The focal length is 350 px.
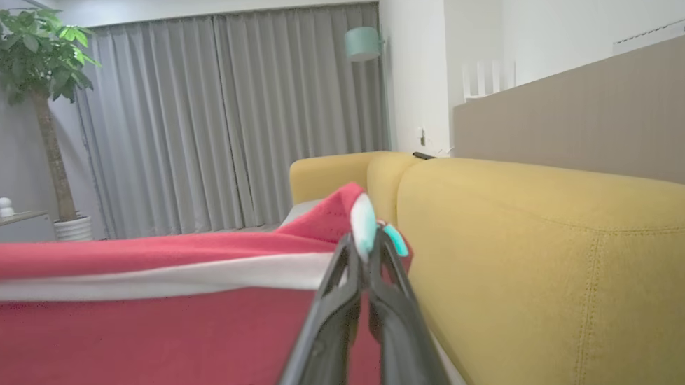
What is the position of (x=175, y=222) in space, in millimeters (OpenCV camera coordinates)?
(-1667, 302, 3514)

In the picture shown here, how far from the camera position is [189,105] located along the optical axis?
3392 millimetres

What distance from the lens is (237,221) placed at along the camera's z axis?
3.536 metres

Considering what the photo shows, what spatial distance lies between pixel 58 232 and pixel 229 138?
155.5 cm

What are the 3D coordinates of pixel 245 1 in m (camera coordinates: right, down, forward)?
(-0.869, -1.716, 3.238)

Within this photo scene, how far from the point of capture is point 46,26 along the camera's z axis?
8.540 ft

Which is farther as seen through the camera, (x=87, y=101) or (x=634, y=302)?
(x=87, y=101)

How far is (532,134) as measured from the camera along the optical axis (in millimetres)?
940

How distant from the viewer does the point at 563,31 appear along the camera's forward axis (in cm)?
116.8

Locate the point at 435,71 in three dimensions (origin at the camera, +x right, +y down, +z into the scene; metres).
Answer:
(0.464, -0.605, 1.732)

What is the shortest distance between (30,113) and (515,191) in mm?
3627

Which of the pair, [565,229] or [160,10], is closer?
[565,229]

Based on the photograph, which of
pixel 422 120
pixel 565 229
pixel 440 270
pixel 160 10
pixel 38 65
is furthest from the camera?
pixel 160 10

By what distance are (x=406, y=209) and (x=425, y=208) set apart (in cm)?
27.8

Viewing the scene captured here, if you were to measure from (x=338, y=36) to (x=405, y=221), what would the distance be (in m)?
2.649

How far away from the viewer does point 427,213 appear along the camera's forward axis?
3.056ft

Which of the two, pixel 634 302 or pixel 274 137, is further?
pixel 274 137

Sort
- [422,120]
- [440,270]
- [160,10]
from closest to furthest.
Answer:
[440,270] < [422,120] < [160,10]

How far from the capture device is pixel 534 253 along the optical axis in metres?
0.431

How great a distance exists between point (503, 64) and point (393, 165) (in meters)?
0.648

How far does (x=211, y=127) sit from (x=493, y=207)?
3.284m

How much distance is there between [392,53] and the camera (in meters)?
2.869

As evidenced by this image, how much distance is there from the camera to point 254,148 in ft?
11.373
